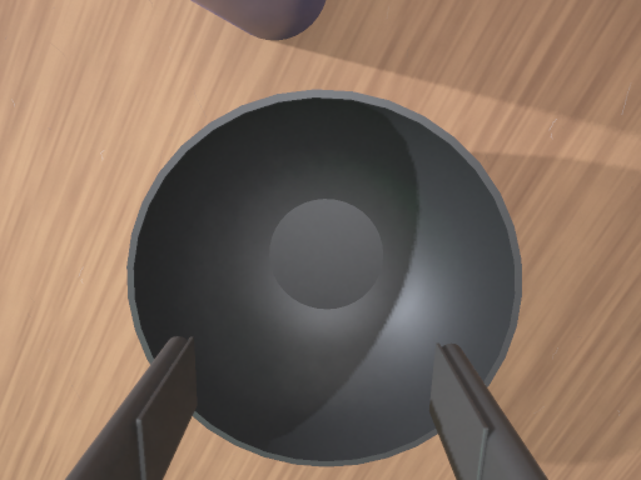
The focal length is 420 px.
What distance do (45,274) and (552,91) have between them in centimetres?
31.4

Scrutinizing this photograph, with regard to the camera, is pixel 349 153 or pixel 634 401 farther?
pixel 634 401

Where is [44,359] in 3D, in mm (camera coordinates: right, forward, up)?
(-179, 276, -78)

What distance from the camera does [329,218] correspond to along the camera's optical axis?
244 mm

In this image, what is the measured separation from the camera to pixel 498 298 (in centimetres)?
18.9

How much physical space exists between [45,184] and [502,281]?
0.841 feet

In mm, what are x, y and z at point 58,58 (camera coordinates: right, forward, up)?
(-146, 236, 101)

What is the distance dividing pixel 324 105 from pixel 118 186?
0.469ft

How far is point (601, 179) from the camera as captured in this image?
0.776 feet

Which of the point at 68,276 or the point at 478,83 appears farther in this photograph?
the point at 68,276

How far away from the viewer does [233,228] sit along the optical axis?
0.237 meters

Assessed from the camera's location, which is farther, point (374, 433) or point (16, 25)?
point (16, 25)

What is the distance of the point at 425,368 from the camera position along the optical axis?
0.724ft

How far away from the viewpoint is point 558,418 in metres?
0.268

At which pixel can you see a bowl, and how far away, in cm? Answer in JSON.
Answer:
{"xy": [323, 273], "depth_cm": 25.1}

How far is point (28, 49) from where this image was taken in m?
0.236

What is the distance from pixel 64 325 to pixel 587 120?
1.091 ft

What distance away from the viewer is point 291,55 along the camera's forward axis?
0.756 ft
